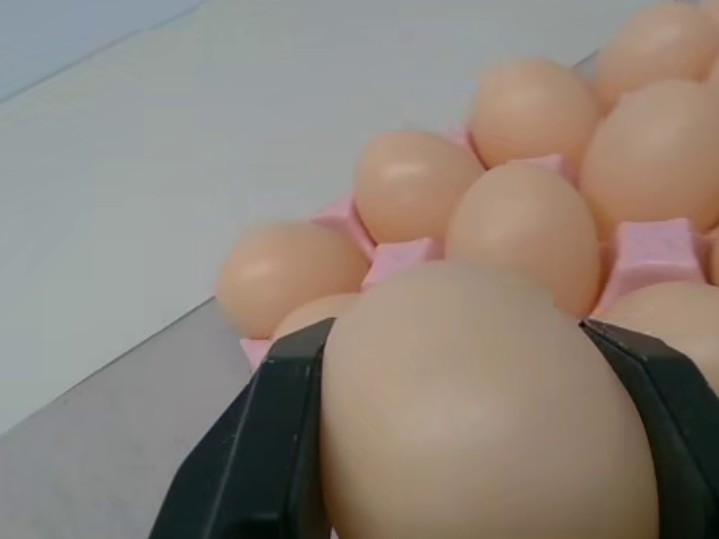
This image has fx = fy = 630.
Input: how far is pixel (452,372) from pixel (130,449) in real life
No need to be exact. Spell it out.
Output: Fifteen centimetres
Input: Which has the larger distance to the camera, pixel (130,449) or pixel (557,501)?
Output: Pixel (130,449)
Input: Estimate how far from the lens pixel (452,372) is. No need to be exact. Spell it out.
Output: Seven centimetres
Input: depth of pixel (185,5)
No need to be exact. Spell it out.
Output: Fifty-four centimetres
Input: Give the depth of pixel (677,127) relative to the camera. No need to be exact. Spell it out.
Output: Sixteen centimetres
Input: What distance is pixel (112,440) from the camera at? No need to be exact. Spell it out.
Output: Nineteen centimetres
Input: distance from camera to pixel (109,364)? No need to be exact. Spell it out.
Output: Twenty-two centimetres
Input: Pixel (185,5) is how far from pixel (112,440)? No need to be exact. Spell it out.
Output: Forty-four centimetres
